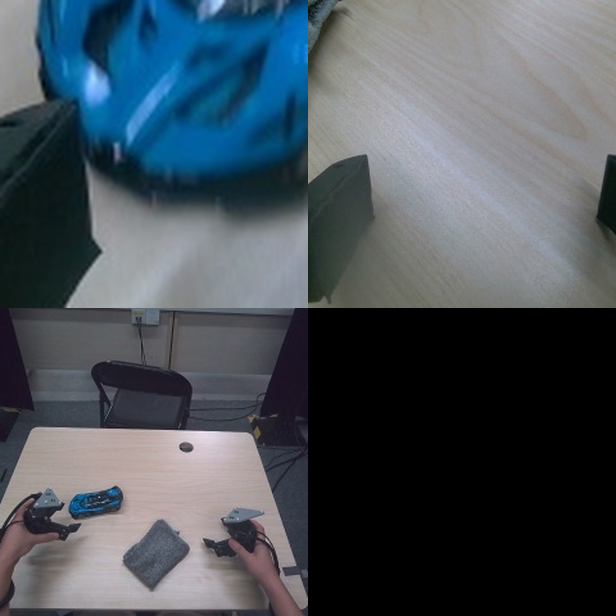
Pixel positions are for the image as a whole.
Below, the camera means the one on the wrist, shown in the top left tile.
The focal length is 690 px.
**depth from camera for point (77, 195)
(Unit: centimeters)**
9.7 centimeters

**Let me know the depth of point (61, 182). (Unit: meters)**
0.092 meters

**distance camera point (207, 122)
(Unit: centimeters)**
12.9 centimeters

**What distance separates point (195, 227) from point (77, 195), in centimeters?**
5.0 centimeters

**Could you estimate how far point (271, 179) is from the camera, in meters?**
0.131 meters

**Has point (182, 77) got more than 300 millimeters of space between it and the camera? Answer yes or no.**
no

